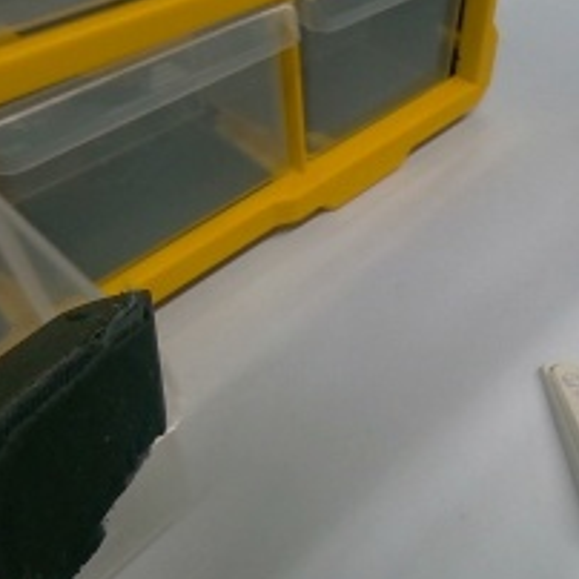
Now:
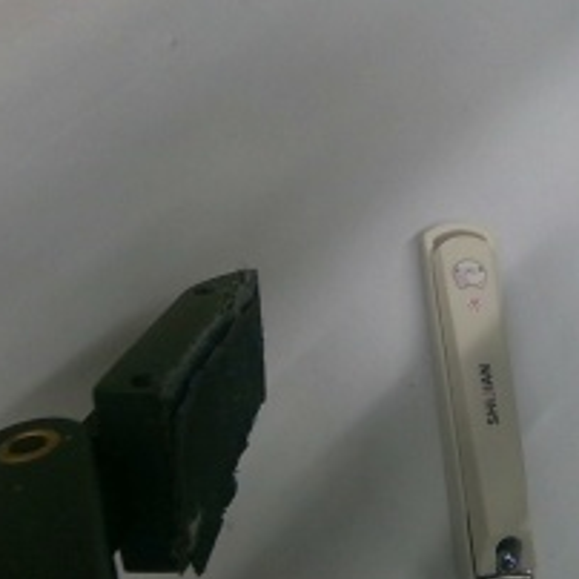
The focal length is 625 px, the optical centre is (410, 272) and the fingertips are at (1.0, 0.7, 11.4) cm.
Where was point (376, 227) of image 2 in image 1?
[508, 372]
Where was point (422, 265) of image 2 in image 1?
[543, 380]
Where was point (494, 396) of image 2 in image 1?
out of view
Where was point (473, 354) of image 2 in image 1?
out of view
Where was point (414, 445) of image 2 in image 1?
[554, 473]
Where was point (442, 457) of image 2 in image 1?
[572, 479]
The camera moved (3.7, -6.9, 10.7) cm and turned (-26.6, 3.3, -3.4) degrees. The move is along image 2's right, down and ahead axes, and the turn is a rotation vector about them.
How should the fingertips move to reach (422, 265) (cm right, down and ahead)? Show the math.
Same point in image 1: (543, 380)
Lens distortion: small
Without the rotation = (543, 380) rotated by (26.6, -3.3, 3.4) degrees = (510, 91)
Parallax in y = 91 - 265 = -174 px
Pixels from centre = 91 - 272 = -181 px
Depth = (focal length * move down - pixels from centre * move ahead) / parallax = (625 * (-6.9) - (-181) * 10.7) / (-174) = (-4312.5 - (-1936.7)) / (-174) = -2375.8 / (-174) = 13.7 cm
Right of the camera = (x - centre x) * depth / focal length = (422 - 410) * 13.7 / 625 = 0.3 cm
Down from the camera = (y - centre y) * depth / focal length = (265 - 272) * 13.7 / 625 = -0.2 cm
Offset = (right, down, depth) - fingertips = (0.3, -0.2, 13.7) - (1.0, 0.7, 11.4) = (-0.7, -0.9, 2.3) cm
Is that point where the fingertips would close? no
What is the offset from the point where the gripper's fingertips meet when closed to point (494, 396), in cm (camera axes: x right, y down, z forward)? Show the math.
Same point in image 1: out of view, so can't triangulate
Estimated depth ~ 12.1 cm
Right of the camera = (x - centre x) * depth / focal length = (494 - 410) * 12.1 / 625 = 1.6 cm
Down from the camera = (y - centre y) * depth / focal length = (396 - 272) * 12.1 / 625 = 2.4 cm
Offset = (right, down, depth) - fingertips = (1.6, 2.4, 12.1) - (1.0, 0.7, 11.4) = (0.6, 1.7, 0.7) cm
Is that point where the fingertips would close? no
